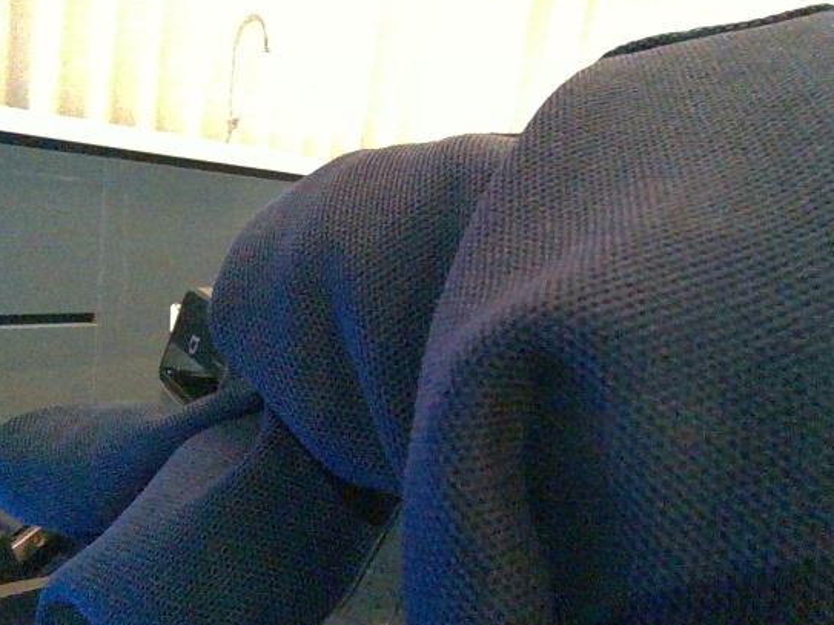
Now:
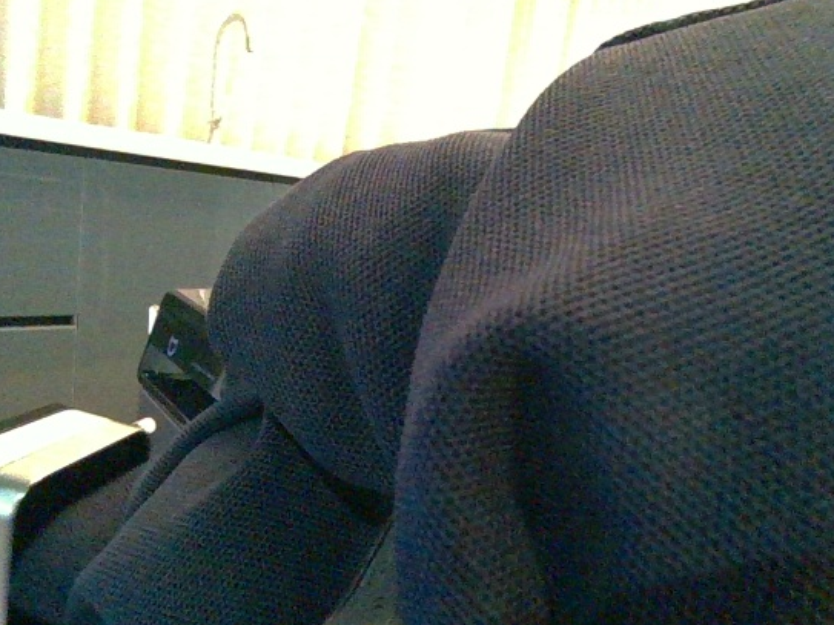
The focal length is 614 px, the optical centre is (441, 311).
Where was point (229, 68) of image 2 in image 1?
[248, 68]
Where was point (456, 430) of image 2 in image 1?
moved
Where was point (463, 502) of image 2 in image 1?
moved
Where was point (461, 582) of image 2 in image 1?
moved
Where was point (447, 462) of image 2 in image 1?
moved
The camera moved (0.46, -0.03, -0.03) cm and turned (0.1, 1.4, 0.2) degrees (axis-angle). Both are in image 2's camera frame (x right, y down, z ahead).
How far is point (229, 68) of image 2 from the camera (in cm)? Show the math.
Match in image 1: (248, 68)
Lens distortion: small
Without the rotation = (248, 68) rotated by (-0.1, -1.4, -0.2) degrees = (231, 68)
Shift in x = 231 - 229 = 2 px, too small to triangulate
Depth by eye: about 145.6 cm
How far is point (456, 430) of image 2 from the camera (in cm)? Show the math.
Match in image 1: it moved, so can't triangulate
Depth by eye: about 6.1 cm
